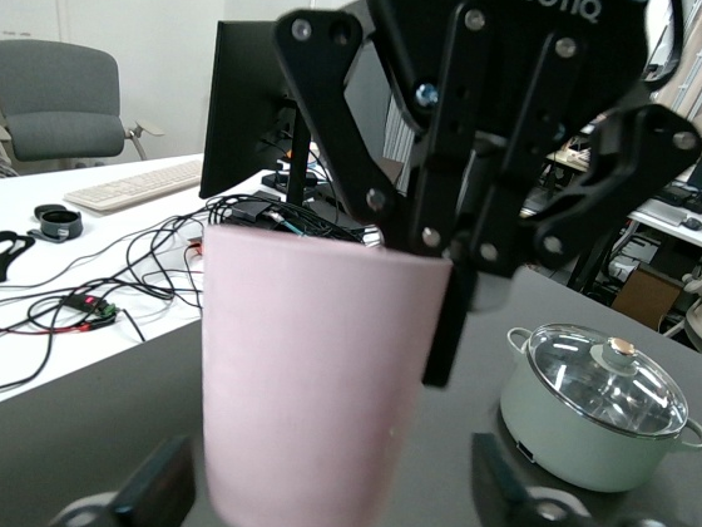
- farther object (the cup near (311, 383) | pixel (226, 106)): Pixel (226, 106).
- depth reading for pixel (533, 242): 5.7 inches.
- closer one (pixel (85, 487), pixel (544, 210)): Pixel (544, 210).
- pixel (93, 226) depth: 41.6 inches.
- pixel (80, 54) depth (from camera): 76.1 inches.
